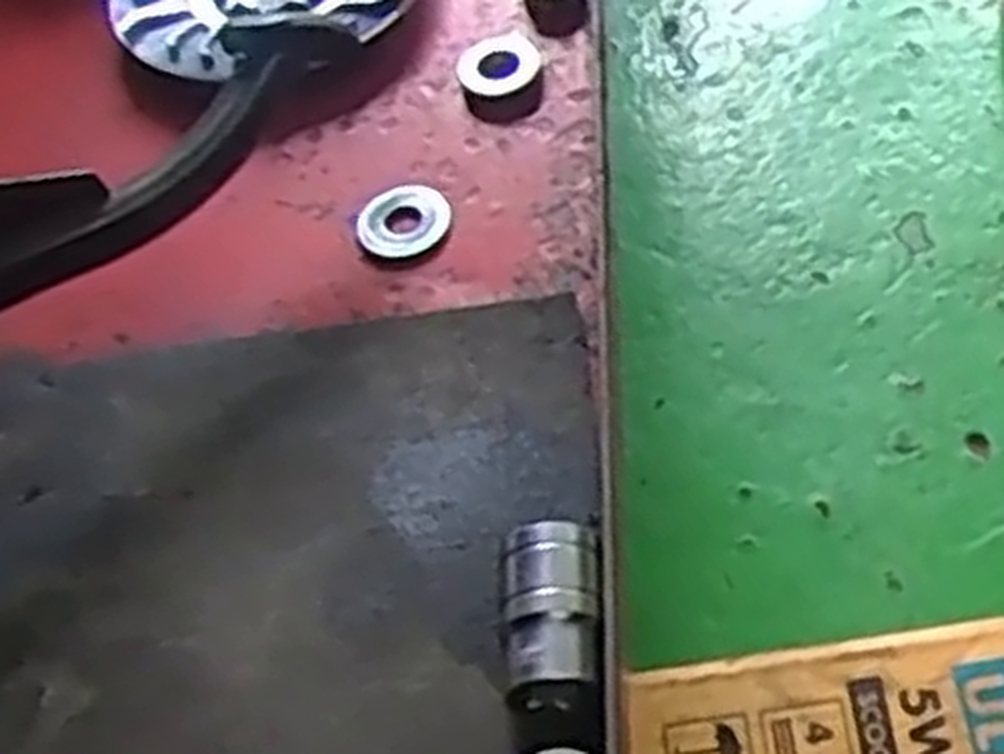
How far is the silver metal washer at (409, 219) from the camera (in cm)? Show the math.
Endpoints: (354, 223), (452, 223)
True span ~ 3.1 cm
Span in the image = 452 - 354 = 98 px
Focal length ~ 1410 px
Distance = focal length * true span / span in the image = 1410 * 3.1 / 98 = 44.6 cm
